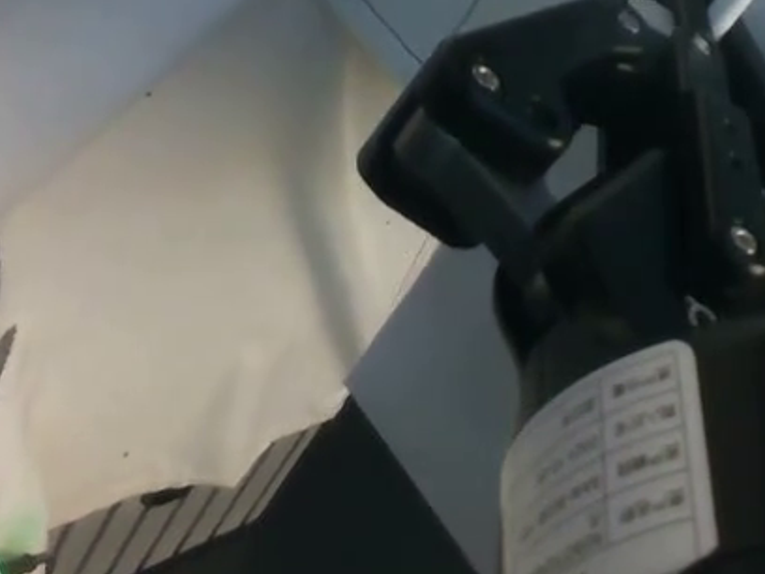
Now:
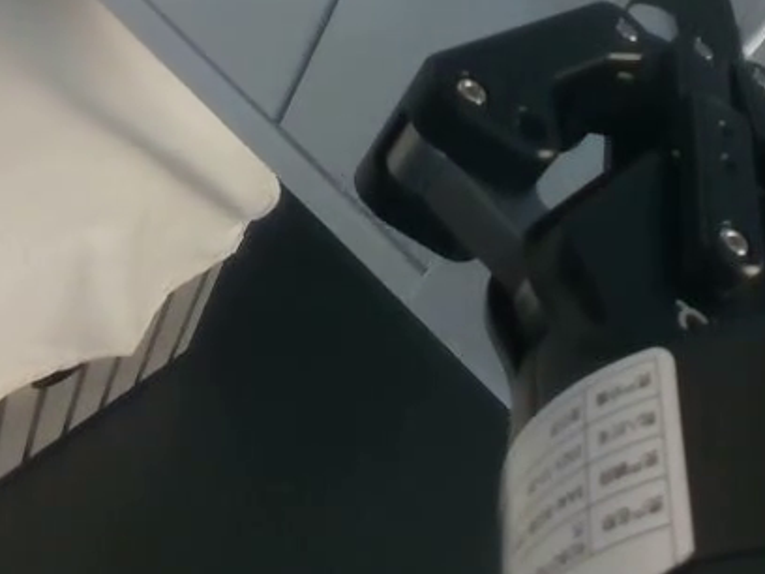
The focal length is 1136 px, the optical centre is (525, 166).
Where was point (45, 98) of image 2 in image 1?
[276, 199]
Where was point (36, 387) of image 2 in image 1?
[143, 502]
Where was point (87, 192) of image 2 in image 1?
[263, 303]
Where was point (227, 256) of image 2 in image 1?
[324, 420]
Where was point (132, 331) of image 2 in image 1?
[241, 461]
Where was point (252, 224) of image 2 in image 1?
[352, 395]
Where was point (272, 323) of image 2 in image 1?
[345, 502]
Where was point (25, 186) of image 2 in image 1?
[227, 279]
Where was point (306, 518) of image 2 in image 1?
out of view
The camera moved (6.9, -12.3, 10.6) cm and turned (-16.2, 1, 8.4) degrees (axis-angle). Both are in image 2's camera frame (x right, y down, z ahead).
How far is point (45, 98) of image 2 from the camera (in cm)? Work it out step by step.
Match in image 1: (276, 199)
Lens distortion: small
With the camera's turn undone = (276, 199) rotated by (16.2, -1, -8.4) degrees = (231, -88)
Parallax in x = 231 − 45 = 186 px
Pixels from centre = 231 − 525 = -294 px
Depth = (focal length × move right − pixels from centre × move ahead) / parallax = (1136 × 6.9 − (-294) × 10.6) / 186 = (7838.4 − (-3116.4)) / 186 = 10954.8 / 186 = 58.9 cm
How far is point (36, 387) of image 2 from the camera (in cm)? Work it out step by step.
Match in image 1: (143, 502)
Lens distortion: small
With the camera's turn undone = (143, 502) rotated by (16.2, -1, -8.4) degrees = (168, 224)
Parallax in y = 224 − 387 = -163 px
Pixels from centre = 224 − 166 = 58 px
Depth = (focal length × move down − pixels from centre × move ahead) / parallax = (1136 × (-12.3) − 58 × 10.6) / (-163) = (-13972.8 − 614.8) / (-163) = -14587.6 / (-163) = 89.5 cm
